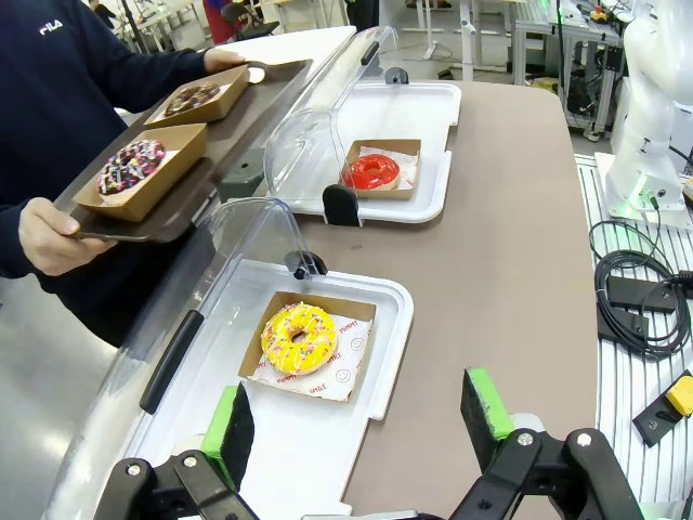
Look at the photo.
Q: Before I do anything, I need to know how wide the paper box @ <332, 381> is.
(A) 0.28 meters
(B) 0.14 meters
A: B
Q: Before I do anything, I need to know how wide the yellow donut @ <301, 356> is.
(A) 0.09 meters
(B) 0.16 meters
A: A
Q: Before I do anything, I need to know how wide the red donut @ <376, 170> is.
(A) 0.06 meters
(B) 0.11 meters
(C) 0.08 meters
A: C
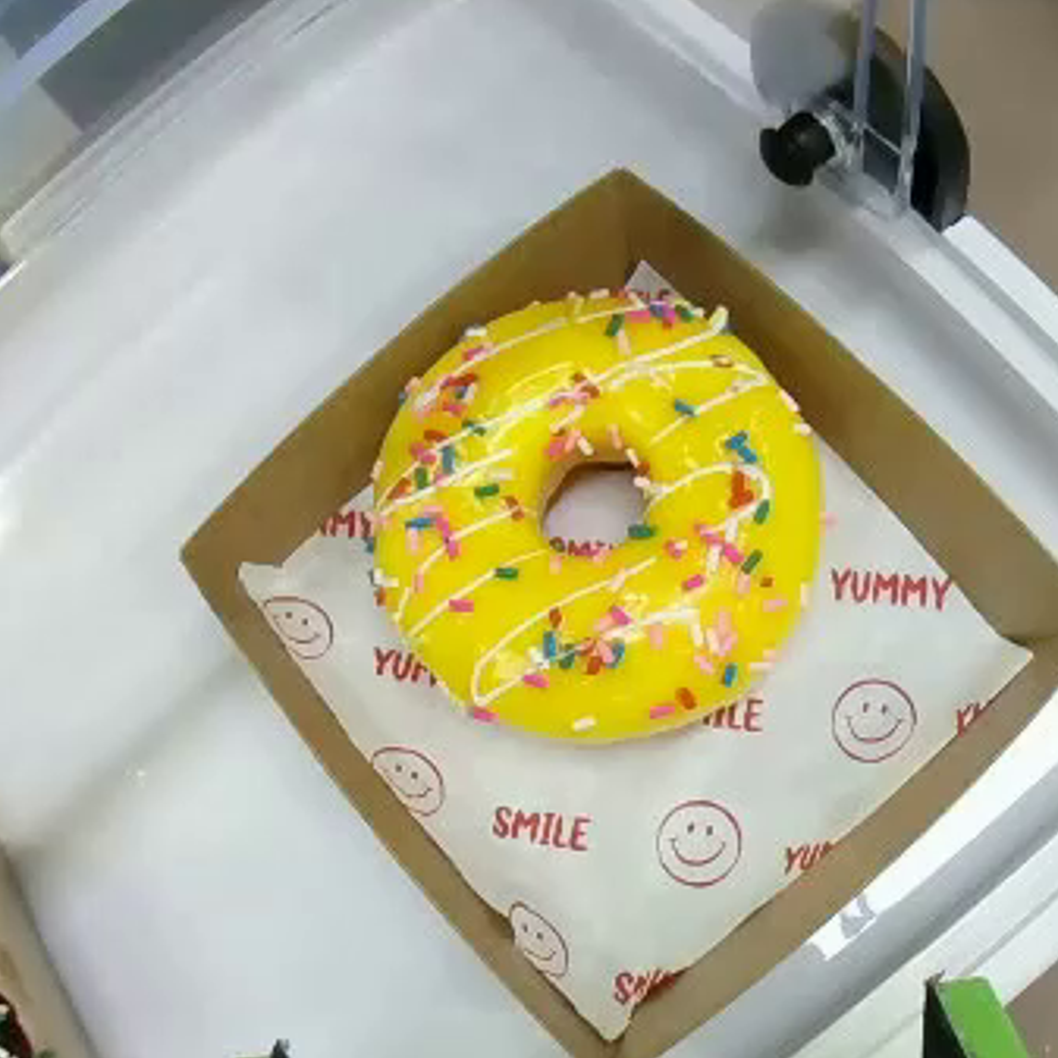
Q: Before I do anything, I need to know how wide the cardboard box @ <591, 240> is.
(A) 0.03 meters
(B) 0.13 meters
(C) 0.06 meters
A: B
